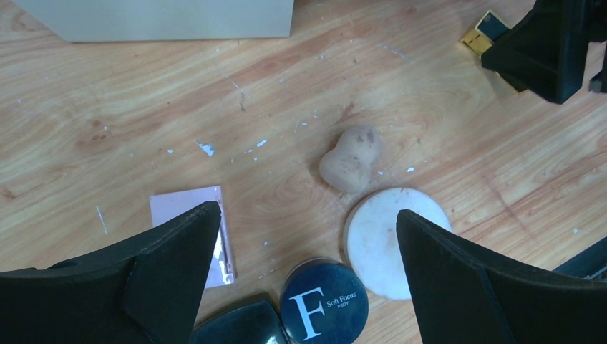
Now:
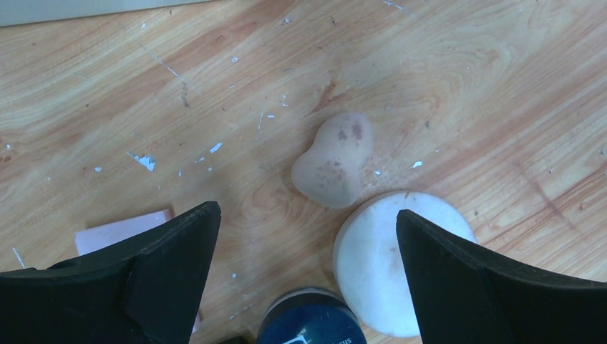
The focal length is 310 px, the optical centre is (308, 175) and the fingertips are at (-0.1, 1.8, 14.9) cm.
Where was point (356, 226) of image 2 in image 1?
[362, 211]
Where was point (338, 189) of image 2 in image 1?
[356, 176]
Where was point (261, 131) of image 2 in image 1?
[296, 134]
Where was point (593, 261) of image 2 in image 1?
[539, 255]
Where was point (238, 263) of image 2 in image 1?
[270, 233]
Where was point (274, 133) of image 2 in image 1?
[306, 137]
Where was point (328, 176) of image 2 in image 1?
[349, 166]
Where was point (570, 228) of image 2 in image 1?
[522, 228]
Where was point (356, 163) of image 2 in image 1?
[368, 159]
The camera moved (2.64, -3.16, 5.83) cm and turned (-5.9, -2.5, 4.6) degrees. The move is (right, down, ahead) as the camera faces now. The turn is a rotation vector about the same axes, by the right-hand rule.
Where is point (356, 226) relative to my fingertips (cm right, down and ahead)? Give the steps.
Match in image 1: (362, 211)
Lens distortion: small
Corrected for the turn = (362, 211) rotated by (5.9, 2.5, -4.6) degrees = (377, 174)
Shift in y = 174 - 226 = -52 px
Pixels from centre = 174 - 175 = -1 px
Depth = (focal length · move down - pixels from centre · move ahead) / shift = (310 · (-3.16) - (-1) · 5.83) / (-52) = (-979.6 - (-5.83)) / (-52) = -973.77 / (-52) = 18.7 cm
Right of the camera = (x - centre x) · depth / focal length = (356 - 308) · 18.7 / 310 = 2.9 cm
Down from the camera = (y - centre y) · depth / focal length = (226 - 175) · 18.7 / 310 = 3.1 cm
From the fingertips = (right, down, depth) - fingertips = (2.9, 3.1, 18.7) - (-0.1, 1.8, 14.9) = (3.0, 1.3, 3.8) cm
Would the fingertips close on that exact spot? no
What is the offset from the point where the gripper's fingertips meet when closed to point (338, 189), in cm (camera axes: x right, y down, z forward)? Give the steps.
Match in image 1: (356, 176)
Lens distortion: small
Corrected for the turn = (356, 176) rotated by (5.9, 2.5, -4.6) degrees = (369, 139)
Shift in y = 139 - 189 = -50 px
Pixels from centre = 139 - 175 = -36 px
Depth = (focal length · move down - pixels from centre · move ahead) / shift = (310 · (-3.16) - (-36) · 5.83) / (-50) = (-979.6 - (-209.88)) / (-50) = -769.72 / (-50) = 15.4 cm
Right of the camera = (x - centre x) · depth / focal length = (338 - 308) · 15.4 / 310 = 1.5 cm
Down from the camera = (y - centre y) · depth / focal length = (189 - 175) · 15.4 / 310 = 0.7 cm
From the fingertips = (right, down, depth) - fingertips = (1.5, 0.7, 15.4) - (-0.1, 1.8, 14.9) = (1.6, -1.1, 0.5) cm
Would the fingertips close on that exact spot? maybe
